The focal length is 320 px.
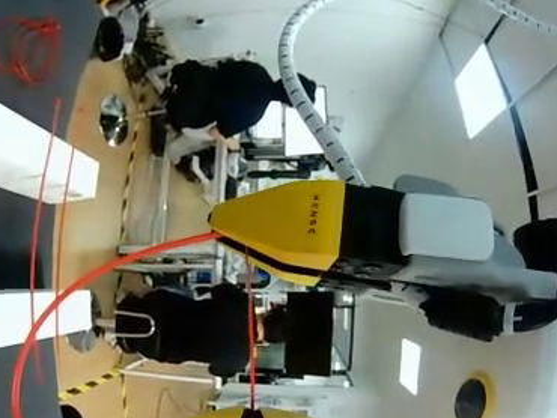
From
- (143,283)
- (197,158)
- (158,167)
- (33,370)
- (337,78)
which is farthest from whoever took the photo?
(337,78)

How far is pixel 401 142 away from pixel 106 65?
3.625 m

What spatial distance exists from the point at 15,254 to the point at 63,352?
1.341m

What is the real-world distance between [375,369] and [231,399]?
237.2cm

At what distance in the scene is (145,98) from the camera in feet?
7.999

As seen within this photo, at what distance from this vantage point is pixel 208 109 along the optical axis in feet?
5.642

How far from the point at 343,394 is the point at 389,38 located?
479.2 centimetres

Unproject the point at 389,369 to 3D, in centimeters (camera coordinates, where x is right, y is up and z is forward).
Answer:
(162.3, -218.3, 388.4)

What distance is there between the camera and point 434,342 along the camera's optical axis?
2.713 metres

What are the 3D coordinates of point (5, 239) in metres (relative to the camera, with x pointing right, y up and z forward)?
(-0.412, -0.023, 0.350)

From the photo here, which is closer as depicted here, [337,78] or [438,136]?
[438,136]

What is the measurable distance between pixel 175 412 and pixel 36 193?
316.7cm

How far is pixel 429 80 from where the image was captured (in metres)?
3.004

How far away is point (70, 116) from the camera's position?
0.521 metres

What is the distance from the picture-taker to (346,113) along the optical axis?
434.2 centimetres

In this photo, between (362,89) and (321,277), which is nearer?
(321,277)

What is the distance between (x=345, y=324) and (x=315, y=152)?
457.4 centimetres

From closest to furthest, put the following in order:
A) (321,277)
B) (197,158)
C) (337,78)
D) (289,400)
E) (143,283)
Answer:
(321,277) → (143,283) → (197,158) → (337,78) → (289,400)

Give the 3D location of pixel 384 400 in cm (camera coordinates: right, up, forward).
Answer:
(161.1, -267.5, 379.1)

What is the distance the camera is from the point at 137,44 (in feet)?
6.966

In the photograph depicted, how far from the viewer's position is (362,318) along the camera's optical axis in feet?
17.765

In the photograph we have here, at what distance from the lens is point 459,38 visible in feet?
7.199

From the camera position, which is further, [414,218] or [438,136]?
[438,136]
